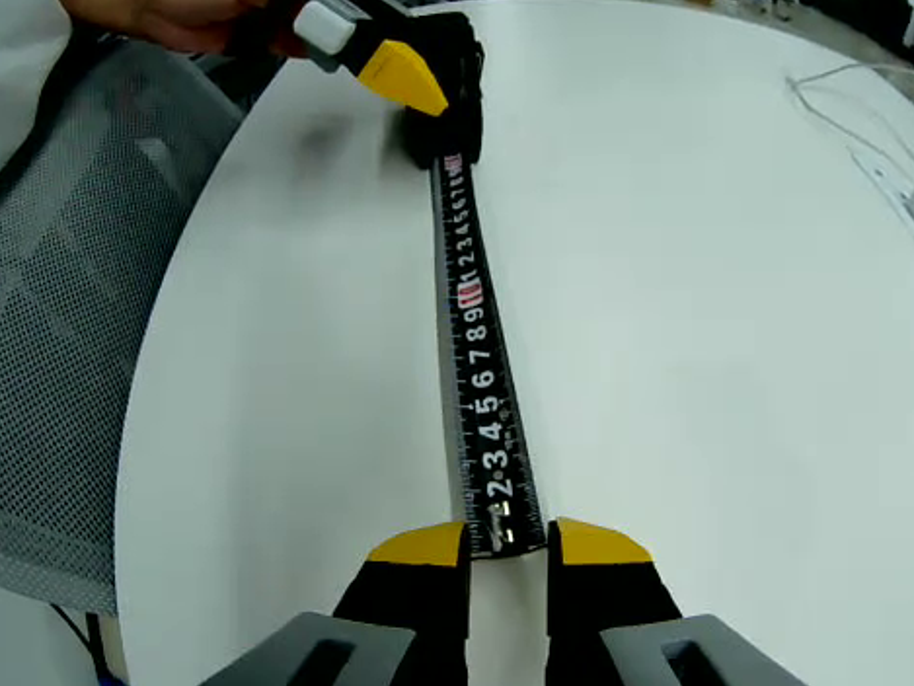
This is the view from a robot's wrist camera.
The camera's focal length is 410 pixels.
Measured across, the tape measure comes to 26 millimetres.
